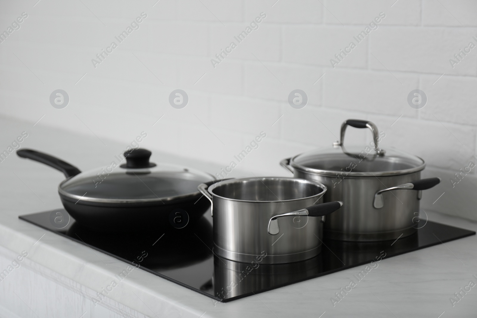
Would the glass lid on pot located at 134,181 be more than 10 feet from the camera in this shot? (yes/no)
no
Camera-to-frying pan range? A rough figure will do. Don't use digits.
five feet
farther from camera: the spot at pixel 395,18 than the stainless steel pot with lid located at 366,186? (yes/no)
yes
